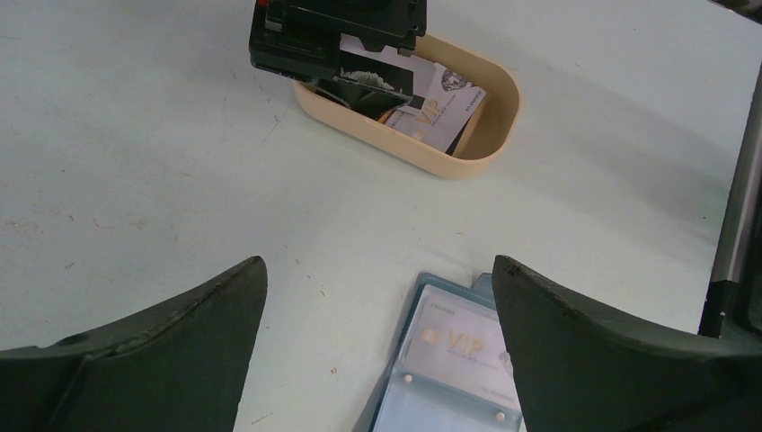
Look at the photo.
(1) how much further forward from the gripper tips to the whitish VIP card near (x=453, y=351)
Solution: 2.1 centimetres
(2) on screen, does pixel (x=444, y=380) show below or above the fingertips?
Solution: below
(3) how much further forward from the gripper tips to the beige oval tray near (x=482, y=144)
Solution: 17.5 centimetres
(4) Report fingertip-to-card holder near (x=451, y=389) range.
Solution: 16.9 centimetres
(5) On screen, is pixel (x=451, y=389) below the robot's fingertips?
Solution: yes
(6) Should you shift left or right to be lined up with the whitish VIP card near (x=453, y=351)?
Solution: right
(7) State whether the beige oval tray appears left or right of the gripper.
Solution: right
